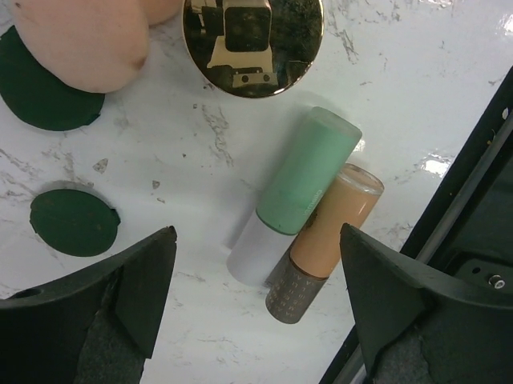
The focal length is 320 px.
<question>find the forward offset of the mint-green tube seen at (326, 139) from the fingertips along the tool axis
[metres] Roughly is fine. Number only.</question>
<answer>0.04</answer>
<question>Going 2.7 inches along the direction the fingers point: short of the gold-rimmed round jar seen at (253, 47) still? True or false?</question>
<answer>false</answer>
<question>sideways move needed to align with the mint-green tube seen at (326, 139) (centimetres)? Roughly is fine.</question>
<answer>right by 4</answer>
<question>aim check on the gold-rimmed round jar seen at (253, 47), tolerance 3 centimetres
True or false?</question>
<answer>false</answer>
